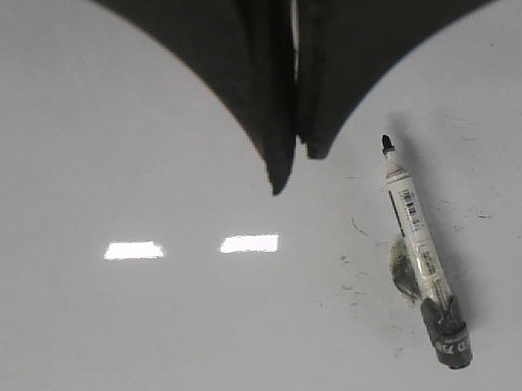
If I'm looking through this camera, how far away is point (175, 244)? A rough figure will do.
approximately 329 millimetres
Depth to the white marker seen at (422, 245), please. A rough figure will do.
approximately 290 millimetres
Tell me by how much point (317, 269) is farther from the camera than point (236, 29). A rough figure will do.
approximately 247 millimetres
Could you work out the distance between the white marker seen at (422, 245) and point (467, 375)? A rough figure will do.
approximately 91 millimetres
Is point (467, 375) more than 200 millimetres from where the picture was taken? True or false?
true
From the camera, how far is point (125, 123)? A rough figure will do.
approximately 333 millimetres
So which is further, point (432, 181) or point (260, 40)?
point (432, 181)
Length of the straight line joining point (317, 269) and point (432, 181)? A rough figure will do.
approximately 87 millimetres
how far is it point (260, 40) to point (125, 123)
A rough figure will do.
approximately 266 millimetres
